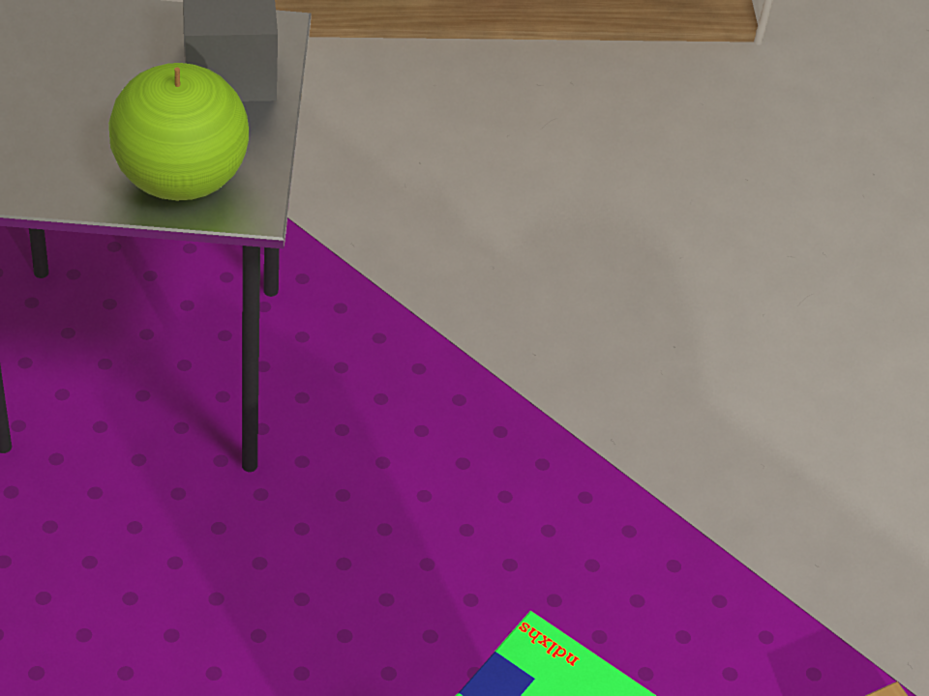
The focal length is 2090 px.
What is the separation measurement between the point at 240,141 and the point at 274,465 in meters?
0.248

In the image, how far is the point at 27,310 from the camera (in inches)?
48.31

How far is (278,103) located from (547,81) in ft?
4.392

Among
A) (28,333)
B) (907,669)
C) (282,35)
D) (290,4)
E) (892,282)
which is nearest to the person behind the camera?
(282,35)

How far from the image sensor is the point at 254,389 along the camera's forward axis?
3.642 ft

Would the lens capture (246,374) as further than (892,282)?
No

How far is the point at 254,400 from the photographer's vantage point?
1119 millimetres

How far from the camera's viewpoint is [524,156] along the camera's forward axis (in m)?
2.292

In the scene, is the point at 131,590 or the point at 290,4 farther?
the point at 290,4

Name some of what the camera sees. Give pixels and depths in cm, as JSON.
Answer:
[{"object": "block", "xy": [234, 43], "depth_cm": 102.5}]

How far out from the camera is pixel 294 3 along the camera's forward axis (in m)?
2.398

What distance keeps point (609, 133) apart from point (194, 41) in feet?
4.397

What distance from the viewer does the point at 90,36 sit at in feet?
3.531

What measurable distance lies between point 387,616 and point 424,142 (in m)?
1.233

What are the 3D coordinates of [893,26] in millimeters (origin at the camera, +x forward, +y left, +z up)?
(2480, -508, 381)

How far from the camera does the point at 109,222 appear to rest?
3.269 ft

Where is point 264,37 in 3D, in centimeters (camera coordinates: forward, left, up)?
(102.4, 9.8, 15.2)

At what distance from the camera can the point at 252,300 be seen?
41.46 inches
